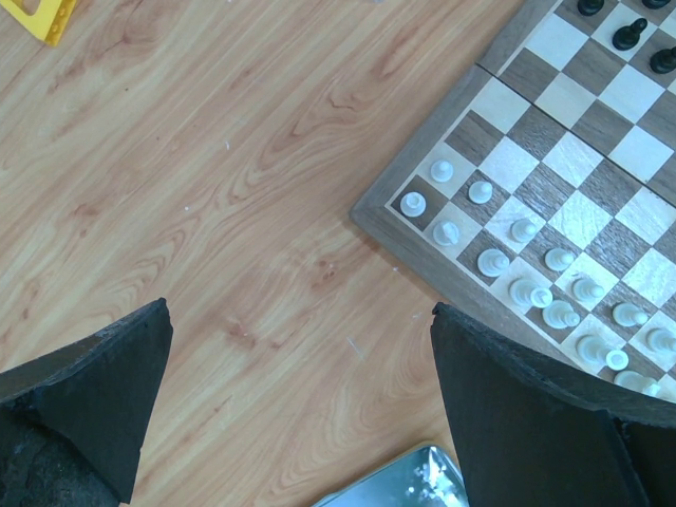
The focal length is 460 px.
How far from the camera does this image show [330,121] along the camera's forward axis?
14.73 inches

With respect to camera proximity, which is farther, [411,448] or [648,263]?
[411,448]

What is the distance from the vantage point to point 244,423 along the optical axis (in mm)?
376

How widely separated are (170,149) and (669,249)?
384 mm

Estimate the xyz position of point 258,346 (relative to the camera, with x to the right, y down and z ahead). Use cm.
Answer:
(-6.7, 7.8, 37.7)

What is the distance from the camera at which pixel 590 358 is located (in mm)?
320

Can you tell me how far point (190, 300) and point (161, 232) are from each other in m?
0.07

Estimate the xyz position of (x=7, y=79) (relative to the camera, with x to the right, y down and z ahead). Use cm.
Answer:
(-31.4, -16.6, 41.0)

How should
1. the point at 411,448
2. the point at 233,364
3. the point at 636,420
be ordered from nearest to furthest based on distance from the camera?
the point at 636,420
the point at 411,448
the point at 233,364

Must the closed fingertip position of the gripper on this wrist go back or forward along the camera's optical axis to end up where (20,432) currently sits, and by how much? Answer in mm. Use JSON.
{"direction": "back", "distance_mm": 84}

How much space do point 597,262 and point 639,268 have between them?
0.03 meters

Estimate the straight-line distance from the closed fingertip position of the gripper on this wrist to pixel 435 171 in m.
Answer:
0.22

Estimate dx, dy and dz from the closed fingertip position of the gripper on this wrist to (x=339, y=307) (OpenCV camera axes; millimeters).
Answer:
(13, 25, 221)

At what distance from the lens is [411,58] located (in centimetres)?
36.8

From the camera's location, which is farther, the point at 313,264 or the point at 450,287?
the point at 313,264

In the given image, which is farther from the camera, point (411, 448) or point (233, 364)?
point (233, 364)

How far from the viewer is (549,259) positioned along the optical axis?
12.81 inches

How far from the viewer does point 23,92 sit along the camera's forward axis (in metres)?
0.41

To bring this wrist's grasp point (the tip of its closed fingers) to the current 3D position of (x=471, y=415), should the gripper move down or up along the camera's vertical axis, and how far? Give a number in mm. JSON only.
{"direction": "down", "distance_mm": 22}

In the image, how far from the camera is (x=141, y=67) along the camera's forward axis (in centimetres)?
39.5

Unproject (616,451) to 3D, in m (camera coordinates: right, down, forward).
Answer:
(0.038, 0.027, 0.065)

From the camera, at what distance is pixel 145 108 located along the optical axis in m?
0.39

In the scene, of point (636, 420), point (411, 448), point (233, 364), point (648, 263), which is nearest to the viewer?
point (636, 420)

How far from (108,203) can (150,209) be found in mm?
42

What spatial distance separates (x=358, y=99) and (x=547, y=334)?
22.6cm

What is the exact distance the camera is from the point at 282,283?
0.38m

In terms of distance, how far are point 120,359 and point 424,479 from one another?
1.027ft
